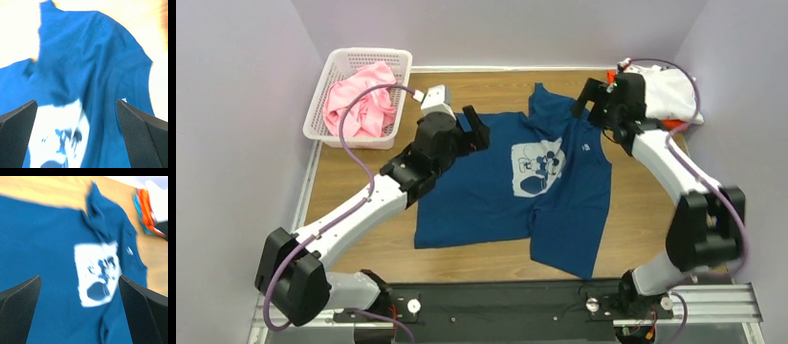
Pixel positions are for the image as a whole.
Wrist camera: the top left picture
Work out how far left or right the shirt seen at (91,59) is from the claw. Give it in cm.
right: 2.6
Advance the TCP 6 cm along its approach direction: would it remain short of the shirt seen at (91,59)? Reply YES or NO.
YES
